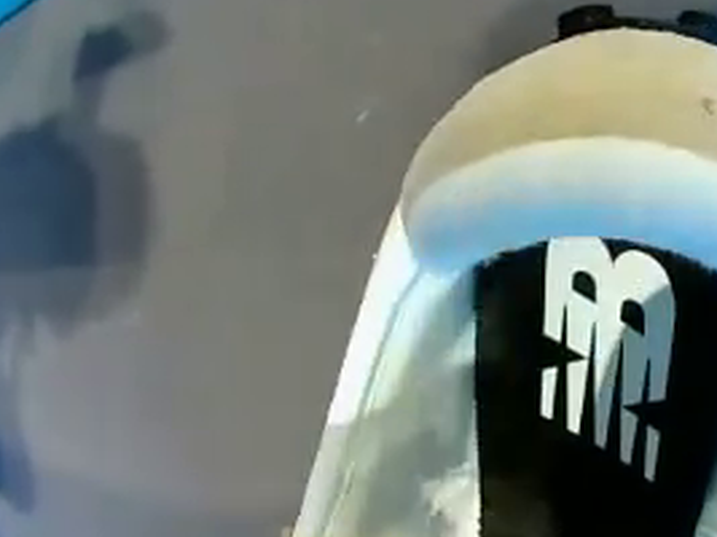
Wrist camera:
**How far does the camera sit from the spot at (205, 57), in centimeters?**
20.1 centimeters

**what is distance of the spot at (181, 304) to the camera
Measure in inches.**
8.5 inches

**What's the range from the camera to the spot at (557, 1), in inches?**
5.8 inches

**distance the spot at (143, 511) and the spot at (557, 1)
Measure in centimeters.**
26.9 centimeters

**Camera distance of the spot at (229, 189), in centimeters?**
19.9 centimeters

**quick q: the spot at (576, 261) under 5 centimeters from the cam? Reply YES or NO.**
NO

